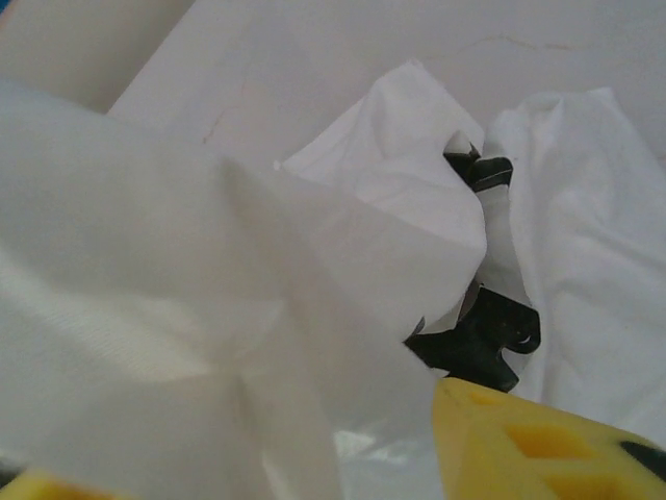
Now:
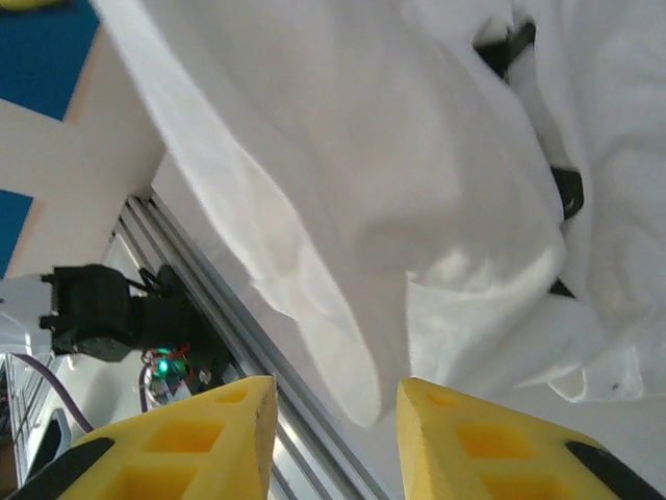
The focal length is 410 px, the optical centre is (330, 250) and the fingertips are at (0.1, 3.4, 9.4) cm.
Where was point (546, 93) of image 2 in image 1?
[516, 232]
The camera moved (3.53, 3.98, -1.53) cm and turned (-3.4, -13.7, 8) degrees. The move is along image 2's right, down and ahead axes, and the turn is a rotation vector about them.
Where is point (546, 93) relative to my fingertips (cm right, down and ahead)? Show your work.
Match in image 1: (516, 232)
Lens distortion: small
Without the rotation = (516, 232) rotated by (3.4, 13.7, -8) degrees = (646, 165)
Shift in x = 646 - 546 = 100 px
Pixels from centre = 646 - 330 = 316 px
Depth = (focal length × move right - pixels from centre × move ahead) / shift = (410 × 3.53 - 316 × (-1.53)) / 100 = (1447.3 - (-483.48)) / 100 = 1930.78 / 100 = 19.3 cm
Right of the camera ≈ 10.3 cm
Down from the camera ≈ -7.5 cm
Offset = (right, down, depth) - fingertips = (10.3, -7.5, 19.3) - (0.1, 3.4, 9.4) = (10.2, -10.9, 9.9) cm
Between the fingers? no
